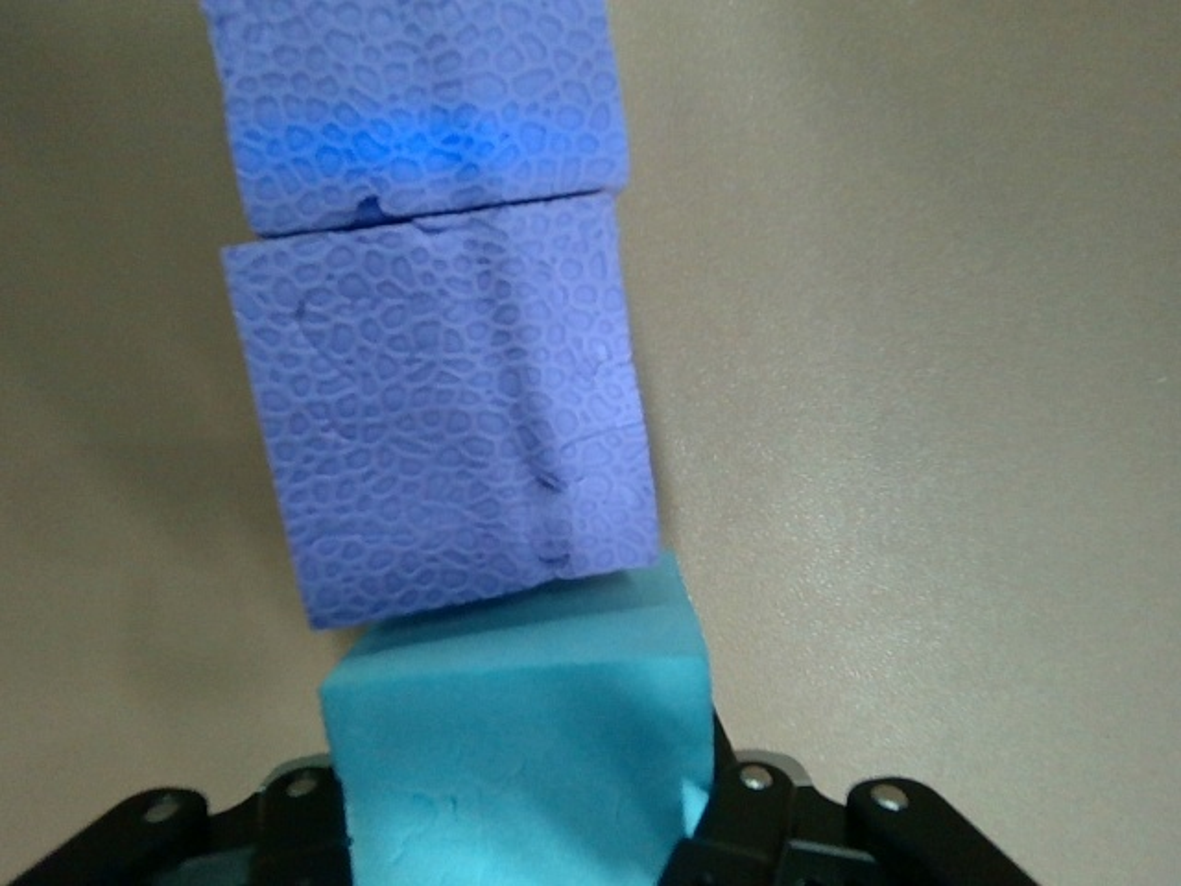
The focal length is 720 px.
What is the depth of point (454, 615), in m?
0.130
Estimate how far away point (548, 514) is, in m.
0.118
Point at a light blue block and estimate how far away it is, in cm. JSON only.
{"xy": [519, 739], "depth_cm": 11.4}
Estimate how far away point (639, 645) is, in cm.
11.8
